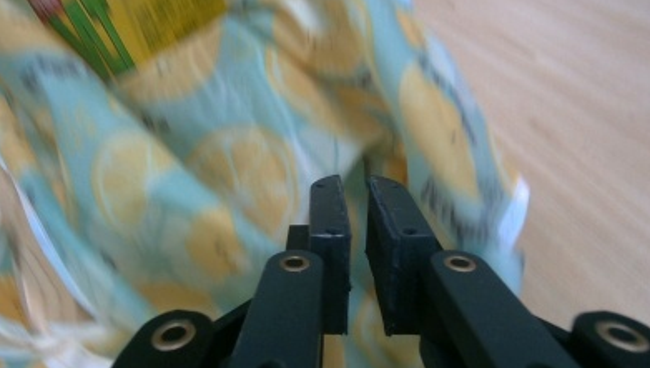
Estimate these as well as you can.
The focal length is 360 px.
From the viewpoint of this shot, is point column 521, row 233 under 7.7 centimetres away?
no
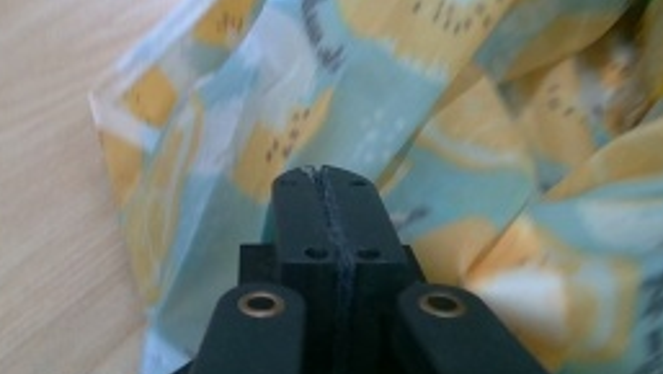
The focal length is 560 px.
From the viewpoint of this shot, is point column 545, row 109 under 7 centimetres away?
no
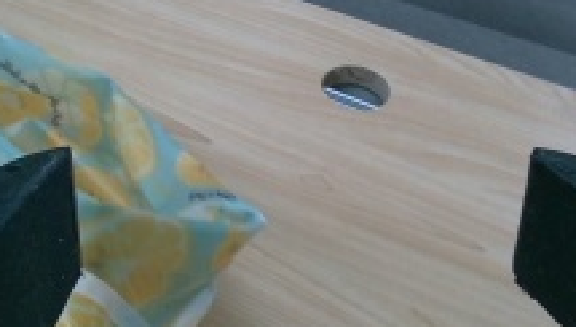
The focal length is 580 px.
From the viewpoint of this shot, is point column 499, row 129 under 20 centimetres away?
no
